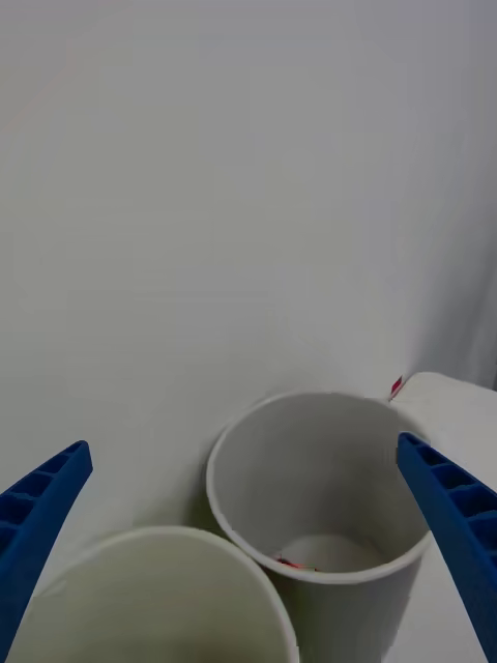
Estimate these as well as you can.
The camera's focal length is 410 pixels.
additional distance the gray bin seen at 320,486 beyond the spot at 283,249 ... 9 centimetres.
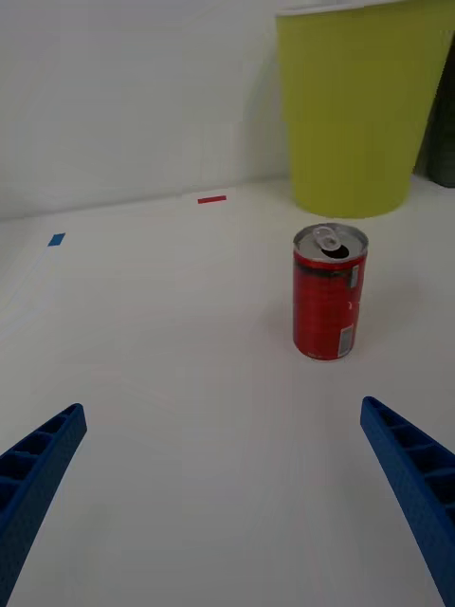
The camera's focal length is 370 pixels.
additional distance the spot at 94,371 beyond the can seen at 328,292 ... 6 centimetres.
